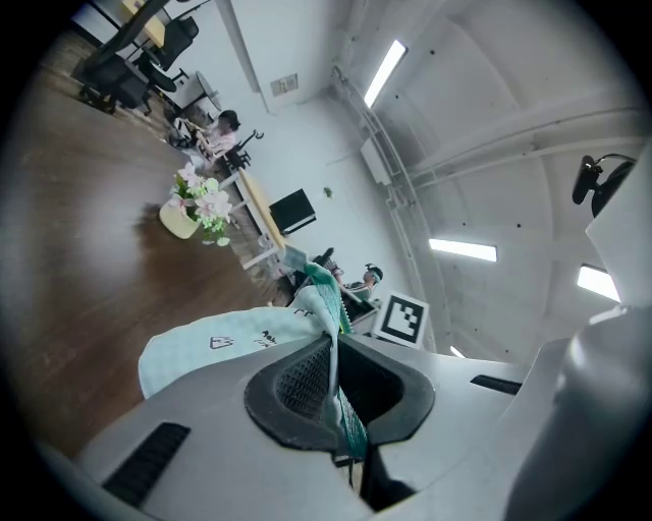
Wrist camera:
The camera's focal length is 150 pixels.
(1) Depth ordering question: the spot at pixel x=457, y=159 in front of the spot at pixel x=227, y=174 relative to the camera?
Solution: Yes.
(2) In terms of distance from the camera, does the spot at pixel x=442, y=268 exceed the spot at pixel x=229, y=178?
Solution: Yes.
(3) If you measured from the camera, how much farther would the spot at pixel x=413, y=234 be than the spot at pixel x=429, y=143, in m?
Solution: 1.44 meters.
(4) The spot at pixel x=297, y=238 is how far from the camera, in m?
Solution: 3.36 meters.
